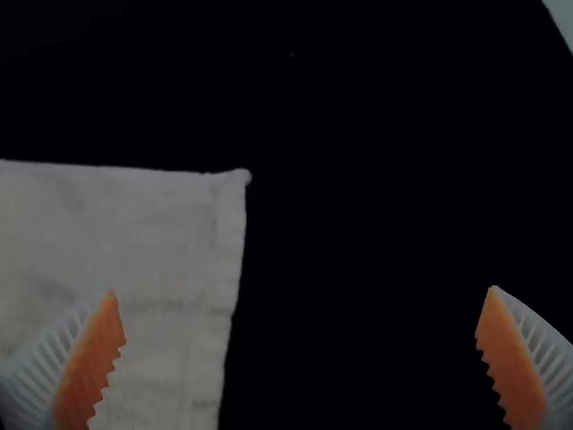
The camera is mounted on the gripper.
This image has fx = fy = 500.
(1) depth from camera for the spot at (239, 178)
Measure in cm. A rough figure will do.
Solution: 28cm
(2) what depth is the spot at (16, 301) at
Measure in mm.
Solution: 245mm
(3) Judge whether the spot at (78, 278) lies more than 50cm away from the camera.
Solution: no
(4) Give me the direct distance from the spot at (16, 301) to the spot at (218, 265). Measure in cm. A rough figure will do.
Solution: 13cm
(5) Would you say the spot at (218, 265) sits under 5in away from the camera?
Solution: no
